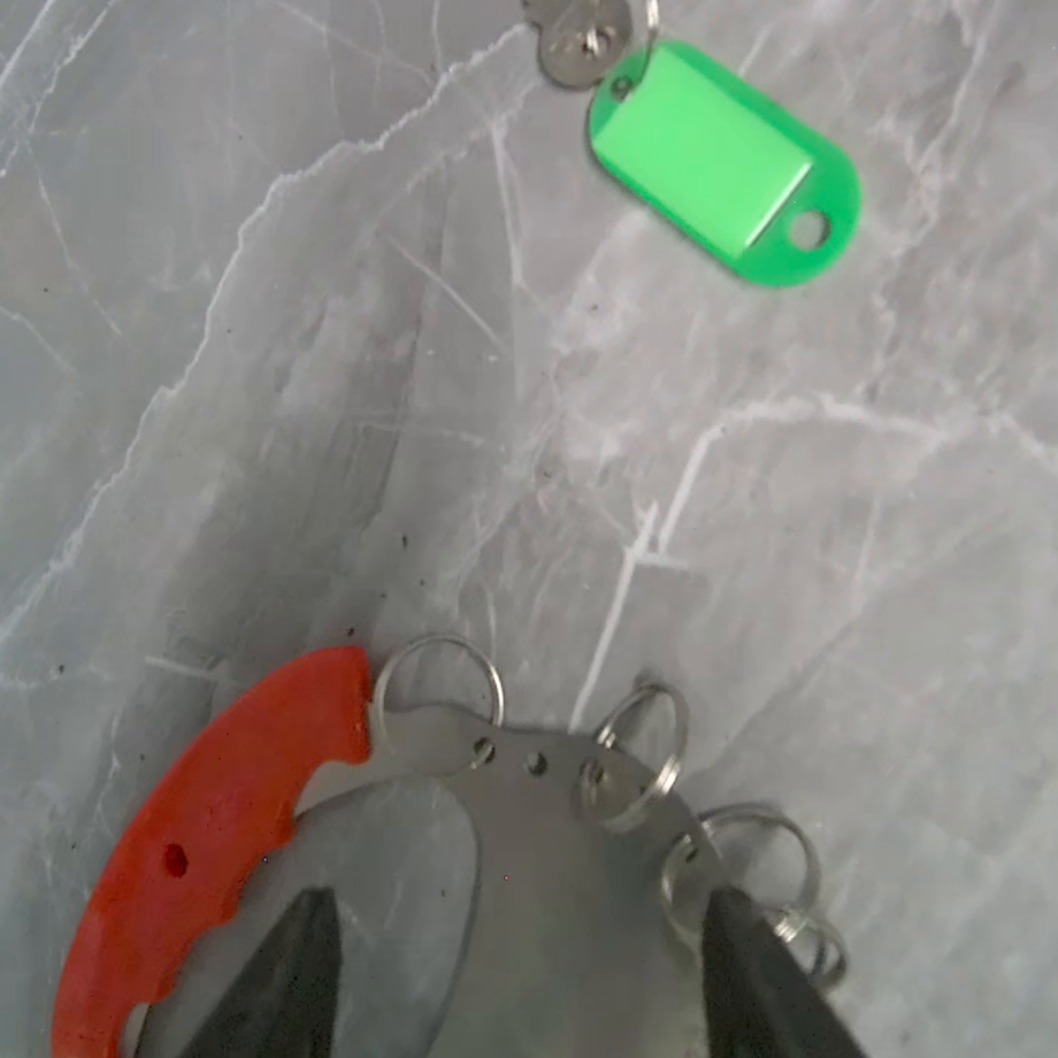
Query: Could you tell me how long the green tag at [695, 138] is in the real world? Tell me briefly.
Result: Probably 1.9 inches.
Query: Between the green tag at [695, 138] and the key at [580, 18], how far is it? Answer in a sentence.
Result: I'd say 1.2 inches.
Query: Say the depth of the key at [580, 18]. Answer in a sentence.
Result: It's about 5.3 inches away.
